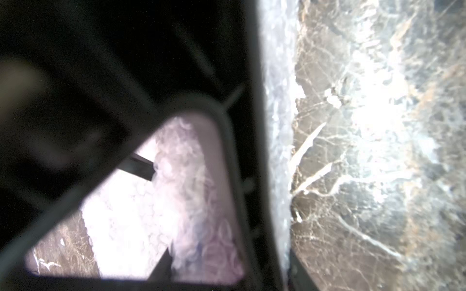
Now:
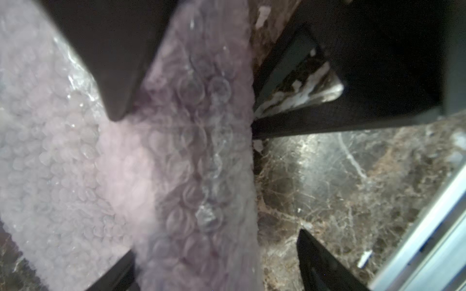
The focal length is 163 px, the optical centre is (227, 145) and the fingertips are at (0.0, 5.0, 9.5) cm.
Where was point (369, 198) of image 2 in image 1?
[422, 279]
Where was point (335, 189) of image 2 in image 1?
[371, 276]
